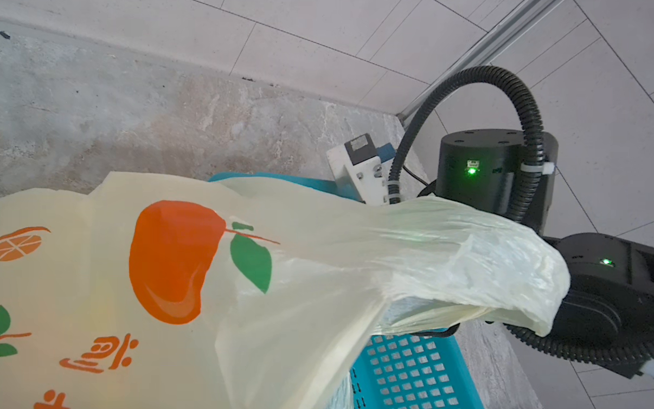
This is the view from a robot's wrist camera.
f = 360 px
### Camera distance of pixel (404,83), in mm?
Around 806 mm.

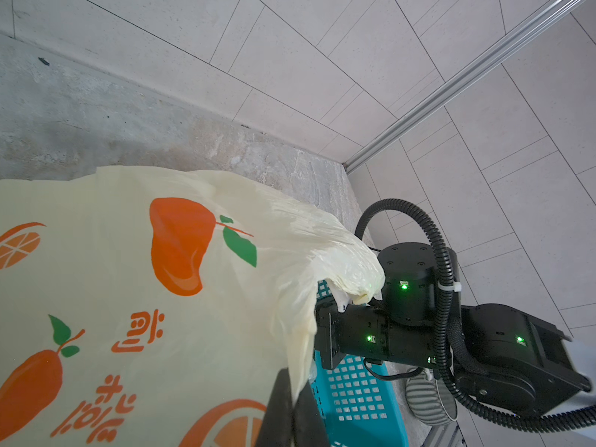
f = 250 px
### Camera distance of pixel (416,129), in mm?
Around 787 mm.

